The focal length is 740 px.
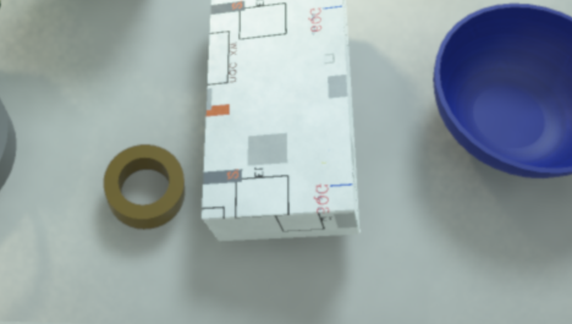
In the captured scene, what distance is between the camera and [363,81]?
52.4cm

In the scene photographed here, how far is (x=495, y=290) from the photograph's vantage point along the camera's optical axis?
18.48 inches

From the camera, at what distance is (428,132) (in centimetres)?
51.1

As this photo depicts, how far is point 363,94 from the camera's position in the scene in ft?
1.705

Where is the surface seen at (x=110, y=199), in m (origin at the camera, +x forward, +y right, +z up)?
(0.450, -0.108, -0.024)

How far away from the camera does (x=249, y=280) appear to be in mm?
457

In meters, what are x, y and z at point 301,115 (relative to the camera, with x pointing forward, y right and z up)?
(0.448, 0.009, 0.028)

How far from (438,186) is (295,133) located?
0.111 meters

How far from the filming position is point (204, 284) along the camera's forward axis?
0.453 metres

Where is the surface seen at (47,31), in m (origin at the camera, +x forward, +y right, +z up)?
(0.519, -0.172, 0.094)

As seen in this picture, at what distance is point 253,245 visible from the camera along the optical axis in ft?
1.531

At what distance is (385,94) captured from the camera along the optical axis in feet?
1.710

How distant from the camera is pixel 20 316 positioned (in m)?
0.434
